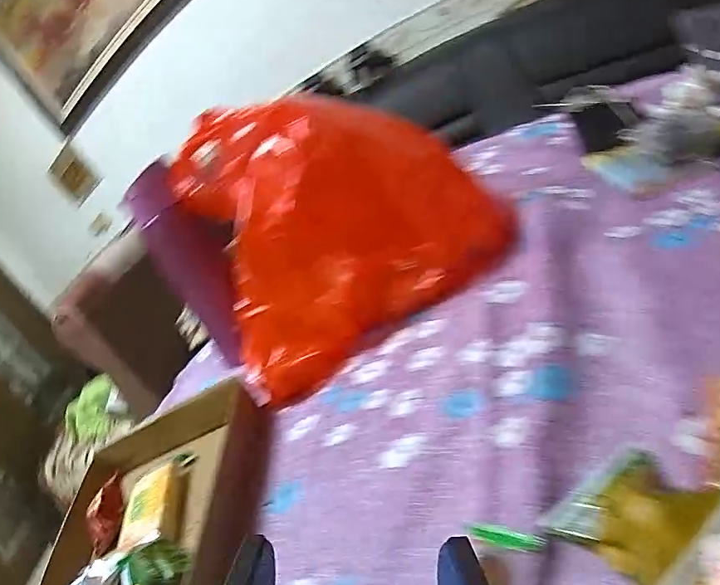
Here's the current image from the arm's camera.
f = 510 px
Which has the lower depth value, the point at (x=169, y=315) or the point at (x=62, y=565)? point at (x=62, y=565)
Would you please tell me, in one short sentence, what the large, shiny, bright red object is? It is a plastic bag.
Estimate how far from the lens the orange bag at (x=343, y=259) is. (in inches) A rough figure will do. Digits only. 15
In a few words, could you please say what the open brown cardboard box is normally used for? Holding or carrying items
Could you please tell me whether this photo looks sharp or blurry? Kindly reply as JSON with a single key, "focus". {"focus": "blurry"}
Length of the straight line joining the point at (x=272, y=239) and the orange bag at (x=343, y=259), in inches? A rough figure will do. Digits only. 2
